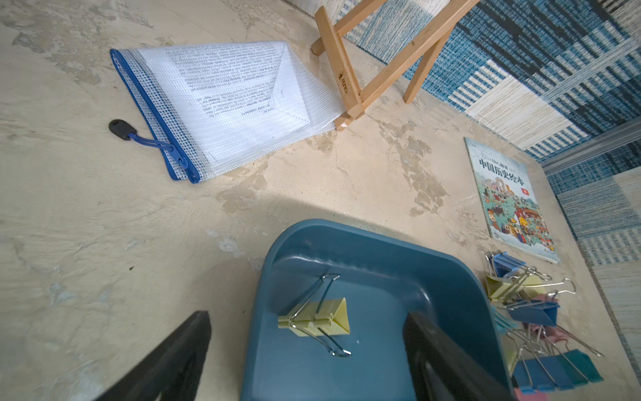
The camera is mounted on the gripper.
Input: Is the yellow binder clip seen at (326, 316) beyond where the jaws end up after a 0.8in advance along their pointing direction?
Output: yes
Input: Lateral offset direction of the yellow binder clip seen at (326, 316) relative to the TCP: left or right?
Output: right
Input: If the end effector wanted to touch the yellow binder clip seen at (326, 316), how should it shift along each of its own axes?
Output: right: 0.5in, down: 2.6in and forward: 2.0in
